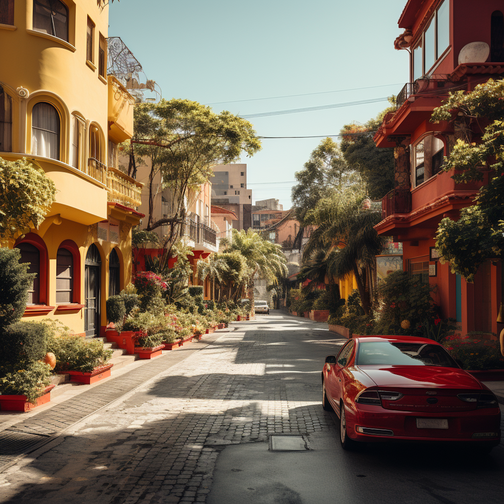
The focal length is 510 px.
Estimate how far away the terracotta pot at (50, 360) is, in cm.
987.5
